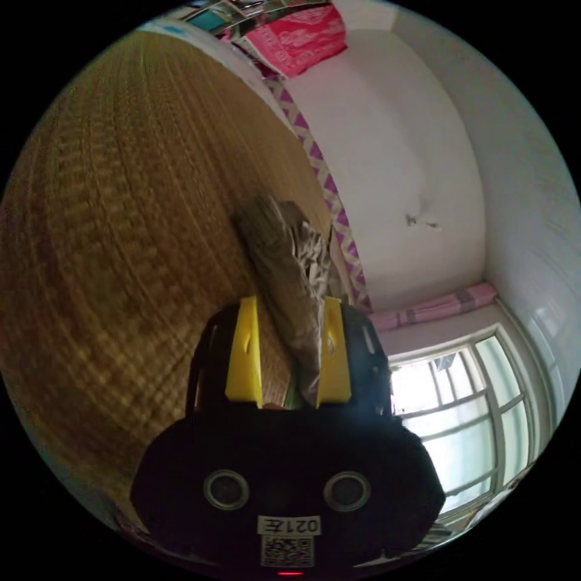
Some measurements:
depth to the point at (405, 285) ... 2.1m
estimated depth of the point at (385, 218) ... 1.7m
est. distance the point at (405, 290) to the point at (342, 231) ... 1.3m
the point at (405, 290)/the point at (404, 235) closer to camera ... the point at (404, 235)
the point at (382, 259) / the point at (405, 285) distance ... 0.5m
